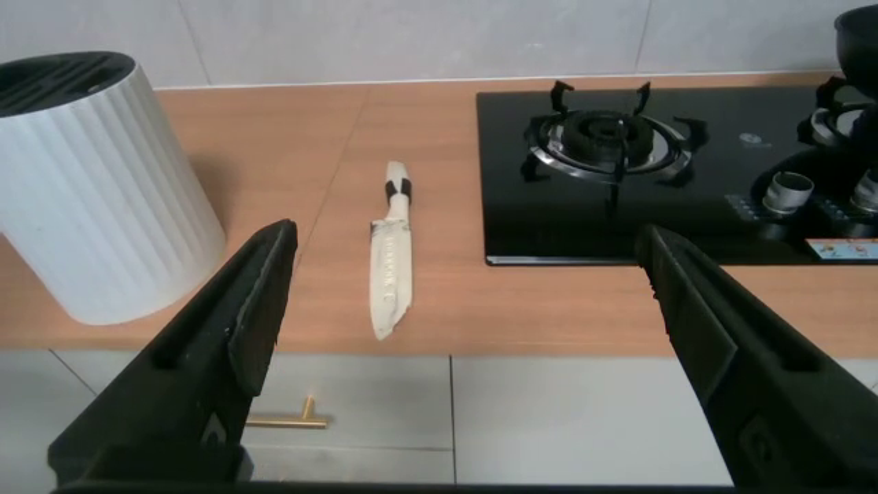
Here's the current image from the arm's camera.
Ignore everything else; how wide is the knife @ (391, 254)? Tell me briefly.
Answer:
About 39 millimeters, judging by the image.
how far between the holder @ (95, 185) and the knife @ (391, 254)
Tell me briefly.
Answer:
Looks like 240 millimeters.
